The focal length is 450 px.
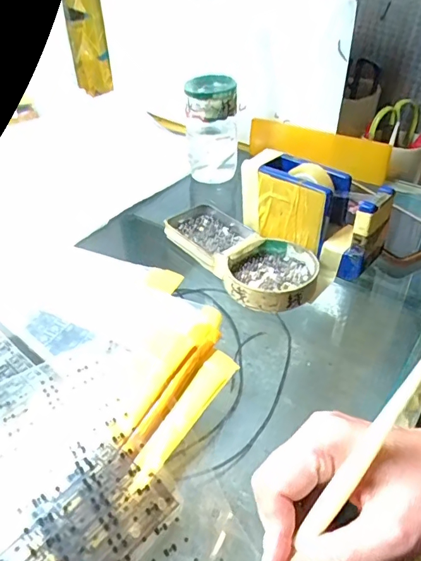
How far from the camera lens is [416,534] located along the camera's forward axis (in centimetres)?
19.7

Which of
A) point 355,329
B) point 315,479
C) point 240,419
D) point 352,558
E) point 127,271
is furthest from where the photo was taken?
point 355,329

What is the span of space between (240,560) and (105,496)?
3.14 inches

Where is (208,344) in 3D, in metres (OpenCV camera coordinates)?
(-0.001, 0.046, 0.322)

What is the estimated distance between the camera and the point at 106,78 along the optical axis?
0.78 metres

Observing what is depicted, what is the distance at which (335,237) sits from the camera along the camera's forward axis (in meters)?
0.42

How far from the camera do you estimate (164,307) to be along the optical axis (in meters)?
0.35

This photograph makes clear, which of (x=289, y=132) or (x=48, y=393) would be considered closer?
(x=48, y=393)

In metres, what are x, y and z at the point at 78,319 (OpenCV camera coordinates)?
(-0.100, 0.029, 0.338)

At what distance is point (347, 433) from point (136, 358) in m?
0.14

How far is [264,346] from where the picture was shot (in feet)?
1.90

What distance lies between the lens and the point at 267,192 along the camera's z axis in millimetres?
422

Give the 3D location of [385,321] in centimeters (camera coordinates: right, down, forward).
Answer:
(23.5, 5.5, 59.9)

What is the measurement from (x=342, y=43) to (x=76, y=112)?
40.9 cm

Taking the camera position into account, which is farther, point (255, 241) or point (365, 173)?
point (365, 173)

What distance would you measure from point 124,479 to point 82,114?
0.61 m

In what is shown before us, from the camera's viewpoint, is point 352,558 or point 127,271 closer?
point 352,558

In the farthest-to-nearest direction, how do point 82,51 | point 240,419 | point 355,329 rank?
point 82,51
point 355,329
point 240,419

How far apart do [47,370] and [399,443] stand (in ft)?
0.71

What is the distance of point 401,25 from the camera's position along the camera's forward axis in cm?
56.8

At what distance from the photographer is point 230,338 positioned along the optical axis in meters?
0.59

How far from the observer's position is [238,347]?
58.2 centimetres

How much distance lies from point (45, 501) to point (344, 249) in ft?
1.00
